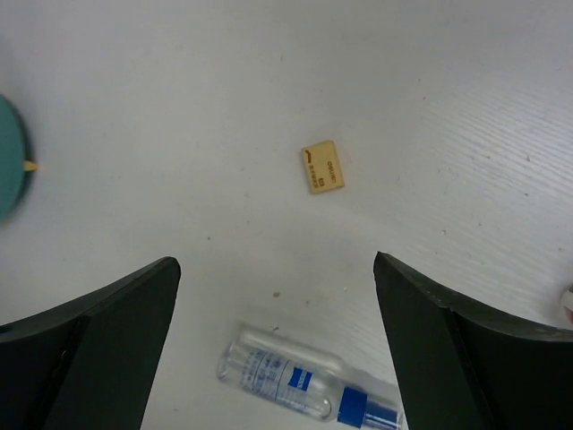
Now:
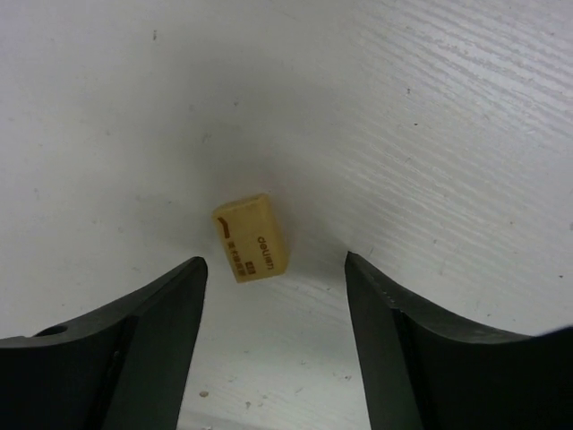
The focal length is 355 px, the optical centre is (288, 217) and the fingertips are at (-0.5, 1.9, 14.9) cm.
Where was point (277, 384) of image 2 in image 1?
[331, 285]
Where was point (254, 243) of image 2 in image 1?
[325, 165]
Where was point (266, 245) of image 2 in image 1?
[332, 166]
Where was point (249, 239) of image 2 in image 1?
[322, 163]
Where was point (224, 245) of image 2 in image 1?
[307, 167]
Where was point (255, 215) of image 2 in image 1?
[326, 148]
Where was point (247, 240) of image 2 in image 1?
[321, 164]
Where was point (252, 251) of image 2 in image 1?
[323, 171]
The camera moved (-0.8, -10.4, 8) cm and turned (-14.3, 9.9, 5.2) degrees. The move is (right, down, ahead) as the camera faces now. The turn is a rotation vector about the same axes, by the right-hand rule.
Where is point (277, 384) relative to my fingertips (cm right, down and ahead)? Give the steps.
Same point in image 1: (331, 285)
Lens distortion: small
Without the rotation = (331, 285) rotated by (14.3, -9.9, -5.2) degrees = (271, 194)
Parallax in y = 194 - 384 = -190 px
Pixels from centre = 194 - 217 = -23 px
Depth = (focal length · move down - pixels from centre · move ahead) / parallax = (355 · (-10.4) - (-23) · 8) / (-190) = (-3692 - (-184)) / (-190) = -3508 / (-190) = 18.5 cm
Right of the camera = (x - centre x) · depth / focal length = (277 - 288) · 18.5 / 355 = -0.6 cm
Down from the camera = (y - centre y) · depth / focal length = (384 - 217) · 18.5 / 355 = 8.7 cm
From the fingertips = (right, down, depth) - fingertips = (-0.6, 8.7, 18.5) - (-0.5, 1.9, 14.9) = (-0.1, 6.8, 3.6) cm
Between the fingers? no
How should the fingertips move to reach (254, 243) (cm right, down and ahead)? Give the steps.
Same point in image 1: (325, 165)
Lens distortion: small
Without the rotation = (325, 165) rotated by (14.3, -9.9, -5.2) degrees = (254, 69)
Parallax in y = 69 - 243 = -174 px
Pixels from centre = 69 - 217 = -148 px
Depth = (focal length · move down - pixels from centre · move ahead) / parallax = (355 · (-10.4) - (-148) · 8) / (-174) = (-3692 - (-1184)) / (-174) = -2508 / (-174) = 14.4 cm
Right of the camera = (x - centre x) · depth / focal length = (254 - 288) · 14.4 / 355 = -1.4 cm
Down from the camera = (y - centre y) · depth / focal length = (243 - 217) · 14.4 / 355 = 1.1 cm
From the fingertips = (right, down, depth) - fingertips = (-1.4, 1.1, 14.4) - (-0.5, 1.9, 14.9) = (-0.9, -0.8, -0.5) cm
Between the fingers? yes
